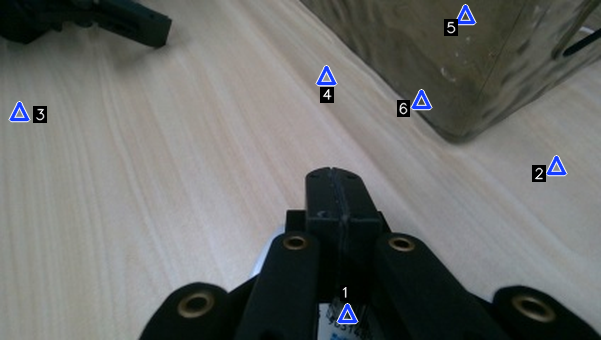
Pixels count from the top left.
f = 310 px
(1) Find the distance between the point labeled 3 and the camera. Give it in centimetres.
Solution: 21.4
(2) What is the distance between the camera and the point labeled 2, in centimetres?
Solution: 13.2
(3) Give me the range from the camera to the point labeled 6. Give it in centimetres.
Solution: 14.2
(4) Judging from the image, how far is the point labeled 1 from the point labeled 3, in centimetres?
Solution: 26.1
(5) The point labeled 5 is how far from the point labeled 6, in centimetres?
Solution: 5.0
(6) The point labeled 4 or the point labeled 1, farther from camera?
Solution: point labeled 4
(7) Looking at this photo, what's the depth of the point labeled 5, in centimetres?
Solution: 9.4
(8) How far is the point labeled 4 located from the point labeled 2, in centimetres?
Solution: 11.8
